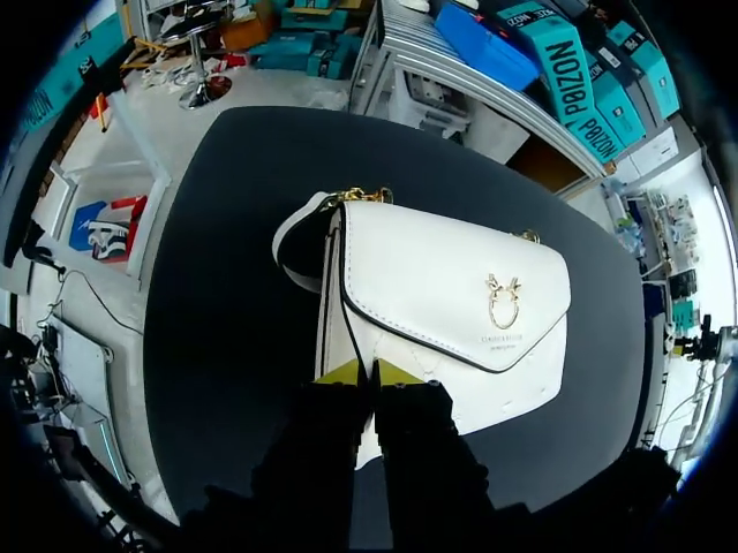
- In this picture, how far from the camera is the spot at pixel column 379, row 73 in centimetres?
- ~43.5 centimetres
- Not the pixel distance, the real one: how far is the spot at pixel column 521, row 298 from the spot at pixel column 505, row 269 in centimetres?
- ~2.6 centimetres
- Let me know the depth of the spot at pixel column 230, row 267. Answer in centimetres.
- ~16.2 centimetres
- How far away from the viewer does the spot at pixel column 430, row 136 sit in centimetres?
- ~25.5 centimetres
- Say the depth of the spot at pixel column 218, row 441. Answer in centimetres.
- ~12.5 centimetres
- How far is the spot at pixel column 430, row 136 located from the spot at pixel column 346, row 96 in centimetres?
- ~130.0 centimetres
